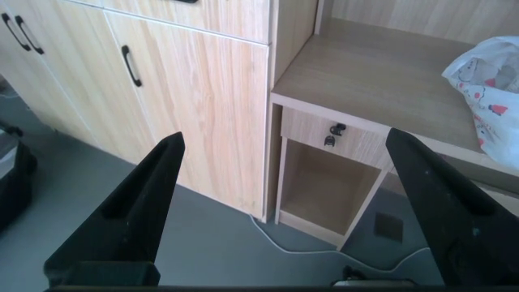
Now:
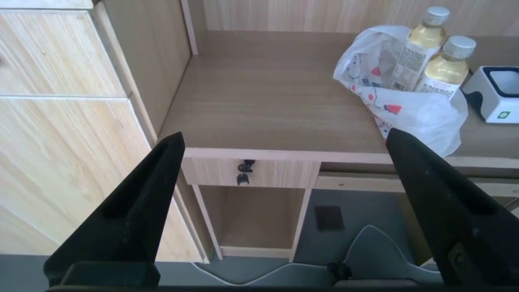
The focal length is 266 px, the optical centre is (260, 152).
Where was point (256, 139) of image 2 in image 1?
[353, 108]
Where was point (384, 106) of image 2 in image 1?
[489, 106]
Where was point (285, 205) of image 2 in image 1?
[349, 197]
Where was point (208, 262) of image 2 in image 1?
[264, 221]
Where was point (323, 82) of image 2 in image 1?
[430, 80]
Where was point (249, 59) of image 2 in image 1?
[362, 47]
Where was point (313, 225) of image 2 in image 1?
[370, 227]
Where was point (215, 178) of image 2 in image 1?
[305, 135]
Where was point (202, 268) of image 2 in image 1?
[258, 225]
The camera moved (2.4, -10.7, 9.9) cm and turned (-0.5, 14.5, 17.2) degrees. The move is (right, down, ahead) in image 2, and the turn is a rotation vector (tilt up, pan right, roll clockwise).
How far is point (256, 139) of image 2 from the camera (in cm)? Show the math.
Match in image 1: (353, 108)
Lens distortion: small
With the camera's turn undone = (353, 108) rotated by (0.5, -14.5, -17.2) degrees = (267, 93)
Disparity in y = 93 - 139 = -46 px
Pixels from centre = 93 - 152 = -59 px
Depth = (focal length × move down - pixels from centre × move ahead) / disparity = (266 × (-10.7) - (-59) × 9.9) / (-46) = (-2846.2 - (-584.1)) / (-46) = -2262.1 / (-46) = 49.2 cm
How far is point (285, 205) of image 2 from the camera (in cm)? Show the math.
Match in image 1: (349, 197)
Lens distortion: small
With the camera's turn undone = (349, 197) rotated by (0.5, -14.5, -17.2) degrees = (288, 175)
Disparity in y = 175 - 205 = -30 px
Pixels from centre = 175 - 152 = 23 px
Depth = (focal length × move down - pixels from centre × move ahead) / disparity = (266 × (-10.7) - 23 × 9.9) / (-30) = (-2846.2 - 227.7) / (-30) = -3073.9 / (-30) = 102.5 cm
